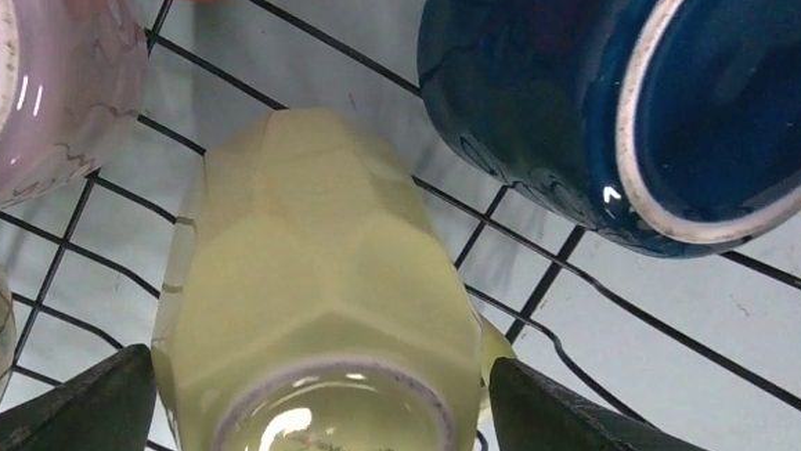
Operator: If this photo were cropped to just its right half, would most of the painted mug seen at x=666, y=94 survive the crop?
Robot: yes
Operator: After the wrist spins the camera 180 degrees about its viewing axis, where does the painted mug seen at x=666, y=94 appear, right or left?
Robot: left
